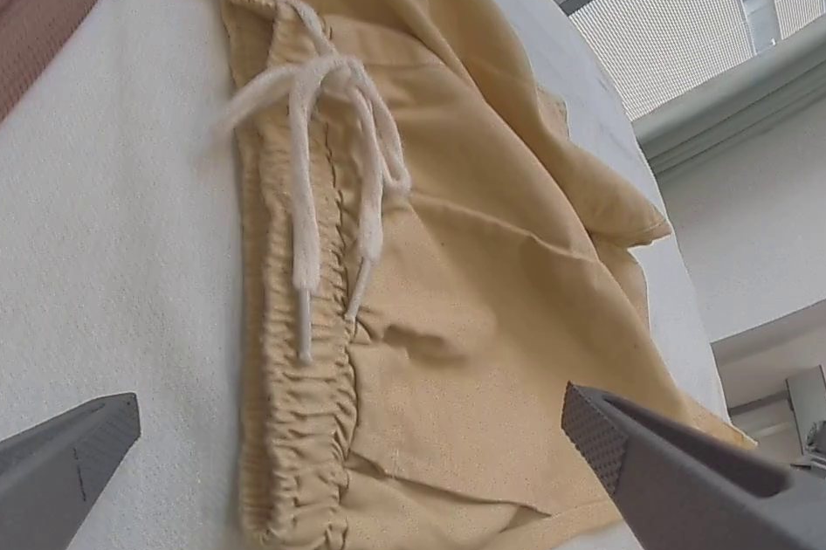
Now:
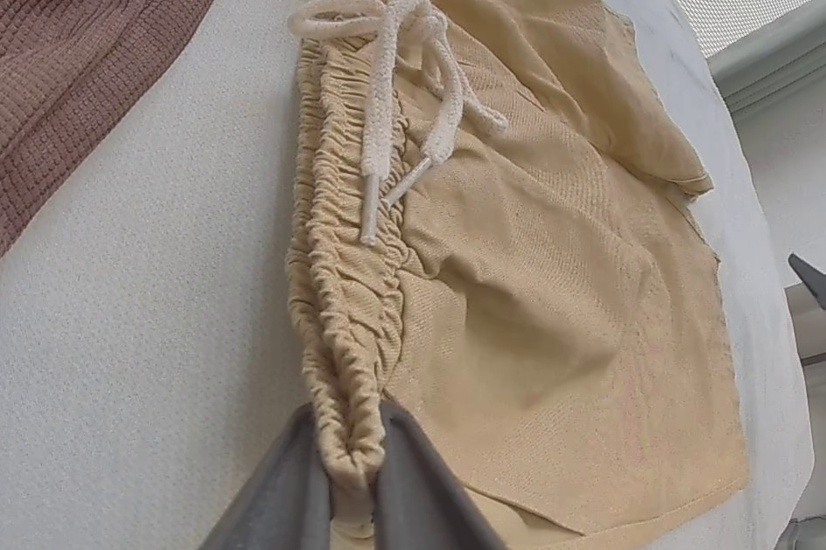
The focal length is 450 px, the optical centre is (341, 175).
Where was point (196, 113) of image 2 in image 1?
out of view
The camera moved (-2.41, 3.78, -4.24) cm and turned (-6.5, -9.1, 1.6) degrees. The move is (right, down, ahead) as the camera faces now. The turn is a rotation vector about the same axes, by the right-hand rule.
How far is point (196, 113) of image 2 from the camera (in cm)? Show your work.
Same point in image 1: out of view, so can't triangulate
Depth by eye ≈ 13.4 cm
